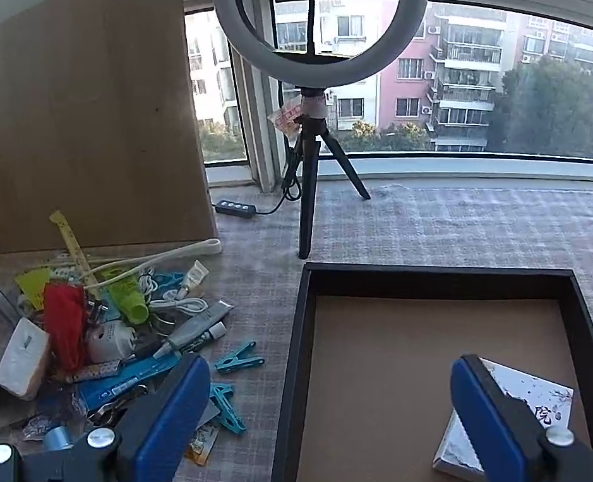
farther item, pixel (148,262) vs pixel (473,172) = pixel (473,172)
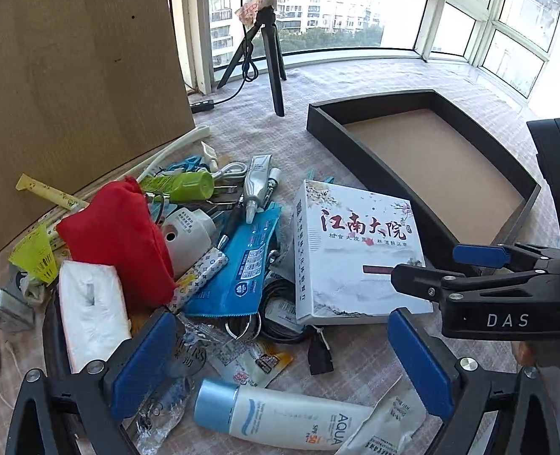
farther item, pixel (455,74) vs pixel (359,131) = pixel (455,74)
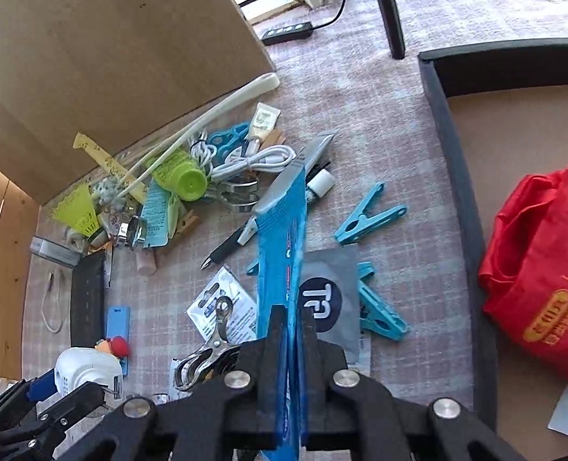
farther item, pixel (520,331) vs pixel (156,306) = pixel (156,306)
